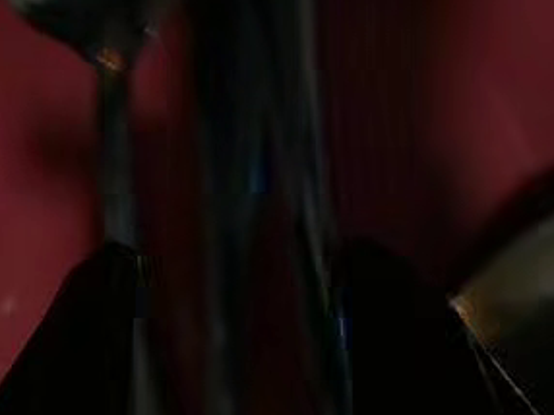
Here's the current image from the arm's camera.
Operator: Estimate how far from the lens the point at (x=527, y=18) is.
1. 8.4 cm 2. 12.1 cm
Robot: 2. 12.1 cm
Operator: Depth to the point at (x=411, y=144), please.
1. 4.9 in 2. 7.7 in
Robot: 1. 4.9 in
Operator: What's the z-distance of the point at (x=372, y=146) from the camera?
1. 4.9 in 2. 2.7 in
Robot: 1. 4.9 in
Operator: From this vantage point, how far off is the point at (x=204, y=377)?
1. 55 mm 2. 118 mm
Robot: 2. 118 mm
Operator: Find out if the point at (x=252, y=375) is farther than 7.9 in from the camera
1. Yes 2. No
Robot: 2. No
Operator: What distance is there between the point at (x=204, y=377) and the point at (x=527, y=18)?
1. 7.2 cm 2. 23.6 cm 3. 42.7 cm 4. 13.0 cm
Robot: 1. 7.2 cm
